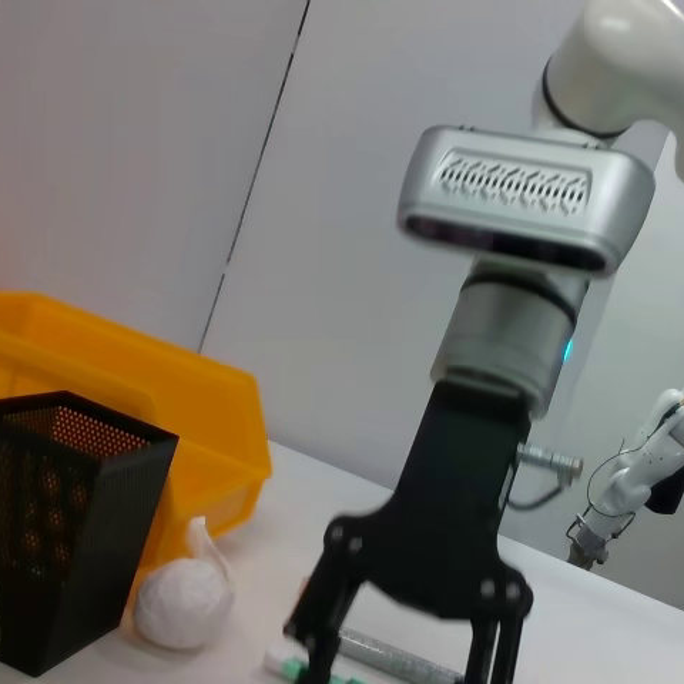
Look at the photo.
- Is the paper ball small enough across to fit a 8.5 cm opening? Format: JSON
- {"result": true}
